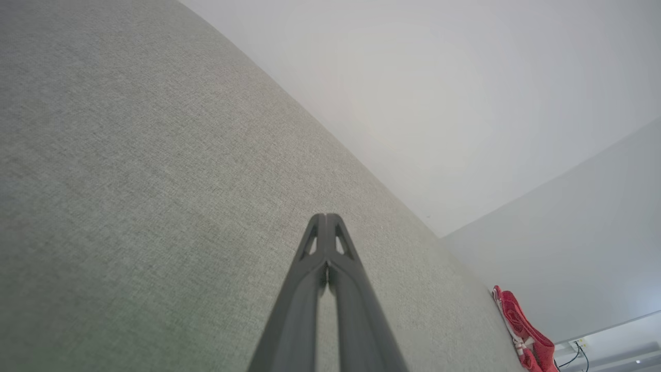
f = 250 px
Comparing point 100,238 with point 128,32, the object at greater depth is point 128,32.
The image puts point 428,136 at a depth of 24 inches.
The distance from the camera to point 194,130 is 9 inches.
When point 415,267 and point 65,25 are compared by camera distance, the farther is point 415,267.
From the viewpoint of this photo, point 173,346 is 5 inches away.
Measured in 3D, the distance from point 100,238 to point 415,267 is 12 inches.
